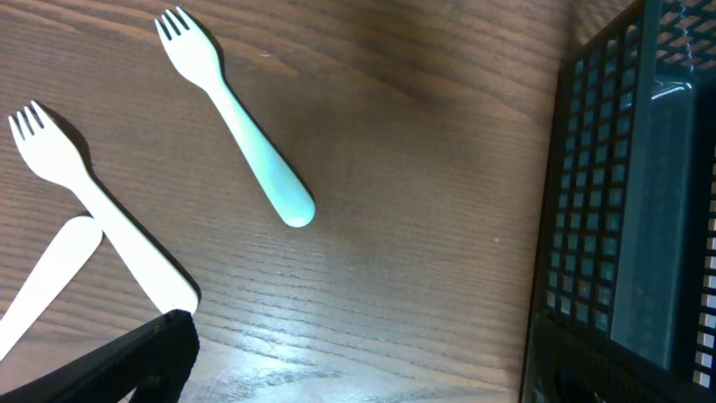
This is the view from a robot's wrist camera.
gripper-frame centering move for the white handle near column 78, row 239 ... left: 16.9 centimetres / down: 4.3 centimetres
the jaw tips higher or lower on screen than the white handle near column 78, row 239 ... lower
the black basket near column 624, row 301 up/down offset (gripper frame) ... down: 4.2 centimetres
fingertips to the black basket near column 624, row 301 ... 14.3 centimetres
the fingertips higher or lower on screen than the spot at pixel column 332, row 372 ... higher
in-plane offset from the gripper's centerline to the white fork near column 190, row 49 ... left: 10.3 centimetres / up: 5.9 centimetres
